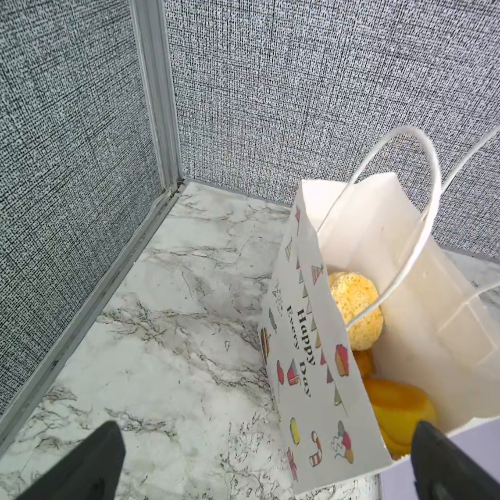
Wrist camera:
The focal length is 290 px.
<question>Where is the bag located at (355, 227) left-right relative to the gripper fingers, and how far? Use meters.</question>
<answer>right 0.105 m</answer>
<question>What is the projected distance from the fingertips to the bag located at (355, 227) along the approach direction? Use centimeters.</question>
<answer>~25.0 cm</answer>
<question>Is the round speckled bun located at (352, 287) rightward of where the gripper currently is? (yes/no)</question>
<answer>yes</answer>
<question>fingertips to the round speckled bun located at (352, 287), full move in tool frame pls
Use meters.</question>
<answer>right 0.094 m, down 0.064 m and forward 0.201 m</answer>
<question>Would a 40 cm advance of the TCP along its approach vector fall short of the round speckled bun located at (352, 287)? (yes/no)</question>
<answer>no</answer>
